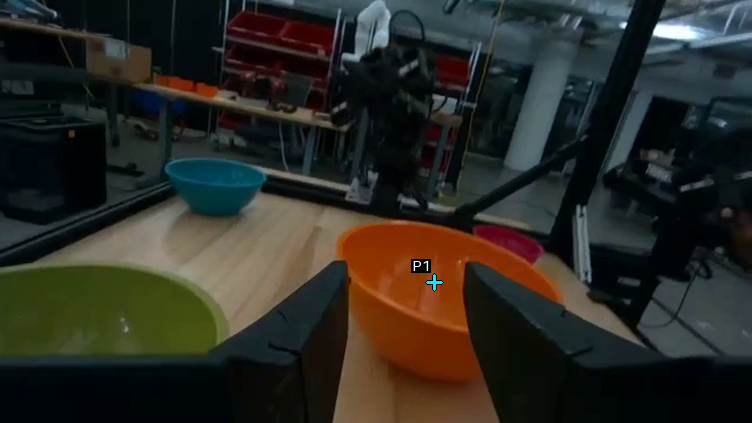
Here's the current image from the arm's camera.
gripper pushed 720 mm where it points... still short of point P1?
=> no
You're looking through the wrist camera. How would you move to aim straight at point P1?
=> right 56 mm, down 174 mm
